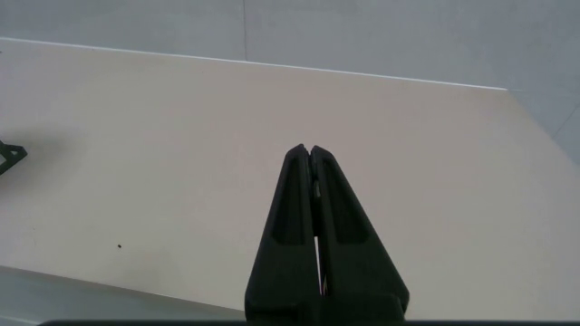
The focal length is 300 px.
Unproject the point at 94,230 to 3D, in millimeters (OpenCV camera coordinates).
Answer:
(-228, 79, 348)

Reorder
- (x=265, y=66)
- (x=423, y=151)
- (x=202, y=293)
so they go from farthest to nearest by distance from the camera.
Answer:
1. (x=265, y=66)
2. (x=423, y=151)
3. (x=202, y=293)

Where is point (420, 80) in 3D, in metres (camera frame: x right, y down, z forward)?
(0.285, -0.181, 0.640)

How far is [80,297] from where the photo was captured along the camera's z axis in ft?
0.993

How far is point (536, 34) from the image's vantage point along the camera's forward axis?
0.541 metres

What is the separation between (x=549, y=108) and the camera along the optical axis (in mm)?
647

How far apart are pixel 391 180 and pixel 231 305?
0.871 feet

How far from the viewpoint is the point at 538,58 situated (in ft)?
1.875

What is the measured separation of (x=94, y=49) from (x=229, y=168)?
51.2cm

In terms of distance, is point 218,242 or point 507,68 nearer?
point 218,242

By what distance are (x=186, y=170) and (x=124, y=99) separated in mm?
219

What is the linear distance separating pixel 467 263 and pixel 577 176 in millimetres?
272

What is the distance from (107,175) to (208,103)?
0.201 metres

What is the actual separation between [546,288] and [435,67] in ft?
1.469

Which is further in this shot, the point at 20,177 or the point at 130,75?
the point at 130,75

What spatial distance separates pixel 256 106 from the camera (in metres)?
0.528

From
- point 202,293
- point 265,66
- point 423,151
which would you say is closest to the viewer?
point 202,293

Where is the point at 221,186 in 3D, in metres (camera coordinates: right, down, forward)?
(-0.090, 0.031, 0.402)

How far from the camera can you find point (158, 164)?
423 millimetres

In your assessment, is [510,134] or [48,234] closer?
[48,234]

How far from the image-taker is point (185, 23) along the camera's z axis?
639 mm

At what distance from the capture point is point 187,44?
0.667m

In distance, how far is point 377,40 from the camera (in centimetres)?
59.9
